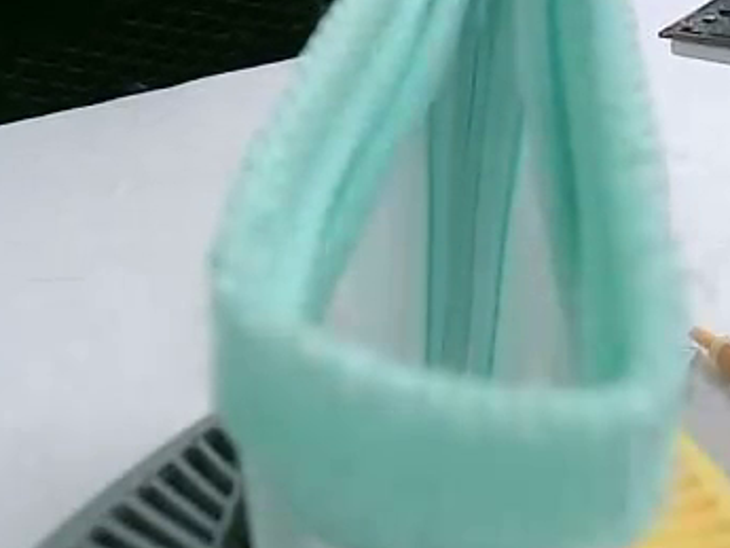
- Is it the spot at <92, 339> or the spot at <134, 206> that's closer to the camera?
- The spot at <92, 339>
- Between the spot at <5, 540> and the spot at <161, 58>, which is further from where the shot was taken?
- The spot at <161, 58>
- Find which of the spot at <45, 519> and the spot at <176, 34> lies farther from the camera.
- The spot at <176, 34>
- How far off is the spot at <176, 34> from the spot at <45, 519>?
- Approximately 629 mm
